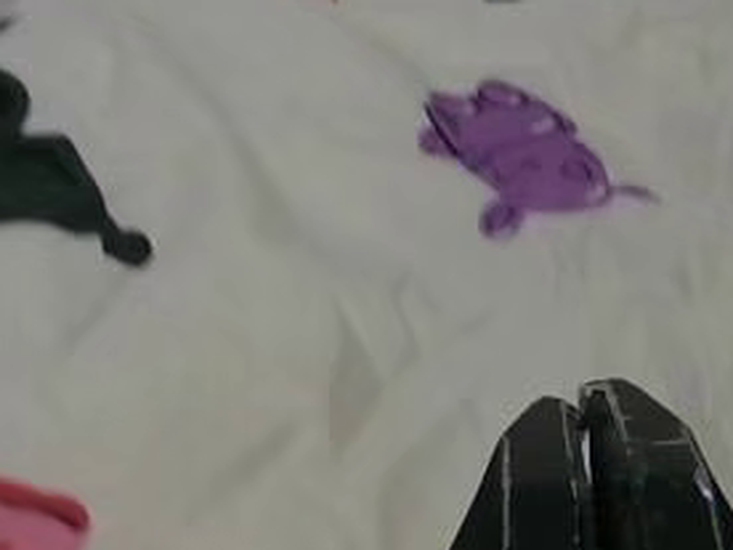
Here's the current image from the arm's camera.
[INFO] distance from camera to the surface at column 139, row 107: 51.0cm
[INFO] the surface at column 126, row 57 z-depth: 54.3cm
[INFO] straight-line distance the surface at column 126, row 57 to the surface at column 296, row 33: 8.9cm
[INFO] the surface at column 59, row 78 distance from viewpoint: 52.3cm
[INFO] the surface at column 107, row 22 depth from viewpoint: 56.7cm
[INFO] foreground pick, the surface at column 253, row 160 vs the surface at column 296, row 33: the surface at column 253, row 160
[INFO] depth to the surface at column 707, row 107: 53.9cm
